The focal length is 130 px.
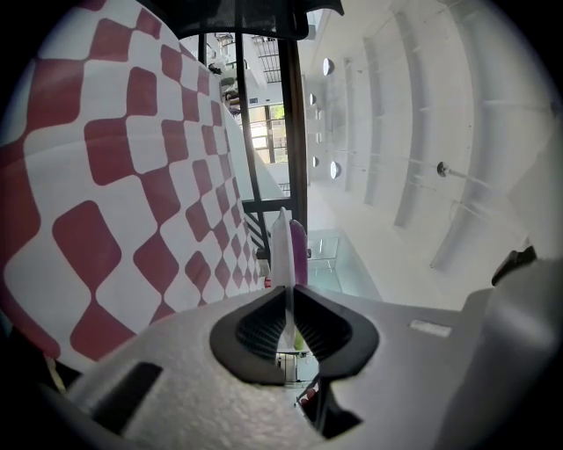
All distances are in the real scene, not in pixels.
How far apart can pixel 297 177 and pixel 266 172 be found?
1606 mm

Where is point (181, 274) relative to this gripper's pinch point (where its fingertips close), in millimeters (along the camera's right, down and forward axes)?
(-219, 53, 117)

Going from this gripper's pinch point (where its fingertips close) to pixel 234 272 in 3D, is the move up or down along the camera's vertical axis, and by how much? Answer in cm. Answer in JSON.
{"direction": "down", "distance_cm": 13.5}

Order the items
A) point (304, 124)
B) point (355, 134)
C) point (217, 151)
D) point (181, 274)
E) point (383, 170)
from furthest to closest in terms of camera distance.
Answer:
point (355, 134) → point (383, 170) → point (304, 124) → point (217, 151) → point (181, 274)

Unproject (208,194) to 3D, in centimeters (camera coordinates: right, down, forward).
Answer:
(-21.2, -8.2, 34.6)

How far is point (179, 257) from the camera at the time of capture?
22.9 cm

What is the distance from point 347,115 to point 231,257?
6.181 m

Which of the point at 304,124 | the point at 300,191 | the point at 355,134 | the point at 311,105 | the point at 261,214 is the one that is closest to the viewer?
the point at 304,124

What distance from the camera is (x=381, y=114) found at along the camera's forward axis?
2.814 m

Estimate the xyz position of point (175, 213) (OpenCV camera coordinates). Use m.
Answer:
(-0.218, -0.021, 0.226)

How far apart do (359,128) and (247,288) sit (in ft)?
18.776

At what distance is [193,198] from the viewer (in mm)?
285

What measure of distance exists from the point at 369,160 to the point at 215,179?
499.5cm

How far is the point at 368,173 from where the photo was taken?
3928 millimetres

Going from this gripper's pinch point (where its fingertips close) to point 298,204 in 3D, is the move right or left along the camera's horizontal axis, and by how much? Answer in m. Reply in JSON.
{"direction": "right", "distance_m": 0.069}

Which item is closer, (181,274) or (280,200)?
(181,274)

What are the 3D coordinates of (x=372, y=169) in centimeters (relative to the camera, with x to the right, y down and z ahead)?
(299.6, -183.0, 382.3)

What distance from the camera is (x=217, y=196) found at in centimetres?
39.6

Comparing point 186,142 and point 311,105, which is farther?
point 311,105

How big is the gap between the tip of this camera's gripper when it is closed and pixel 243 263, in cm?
51.5

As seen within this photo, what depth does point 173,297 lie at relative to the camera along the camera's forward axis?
0.193 meters

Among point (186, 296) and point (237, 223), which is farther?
point (237, 223)

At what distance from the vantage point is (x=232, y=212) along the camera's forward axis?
1.644 ft

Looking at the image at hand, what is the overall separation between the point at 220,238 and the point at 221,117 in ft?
1.435

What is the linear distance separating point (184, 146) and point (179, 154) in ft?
0.090

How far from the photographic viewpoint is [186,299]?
0.225m

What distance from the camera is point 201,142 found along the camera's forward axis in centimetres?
29.5
